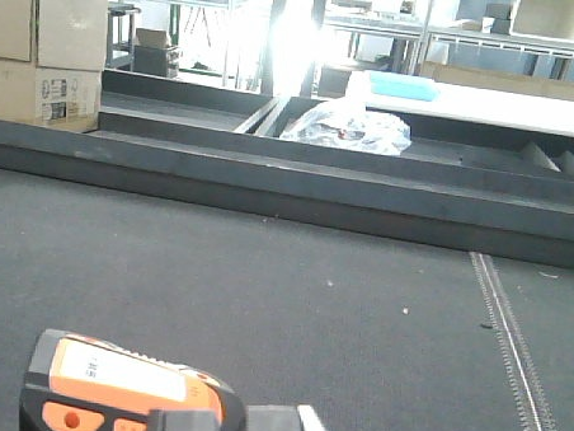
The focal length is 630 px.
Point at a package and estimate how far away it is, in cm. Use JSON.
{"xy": [339, 123], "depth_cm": 157.8}
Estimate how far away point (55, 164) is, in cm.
98.1
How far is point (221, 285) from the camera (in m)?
0.74
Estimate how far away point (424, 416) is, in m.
0.56
